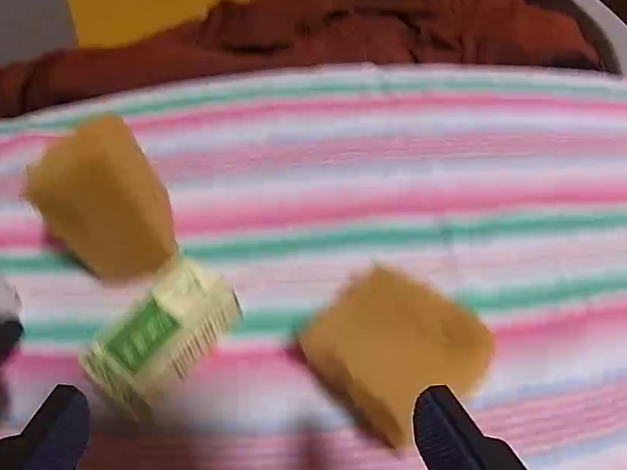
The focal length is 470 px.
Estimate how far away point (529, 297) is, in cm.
19.7
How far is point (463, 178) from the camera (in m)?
0.244
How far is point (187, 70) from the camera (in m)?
0.349
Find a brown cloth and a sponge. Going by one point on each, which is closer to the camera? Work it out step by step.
Brown cloth: pixel (347, 5), depth ≈ 39.7 cm
Sponge: pixel (390, 339), depth ≈ 17.2 cm
Compare the depths: 17.2 < 39.7
Closer: sponge
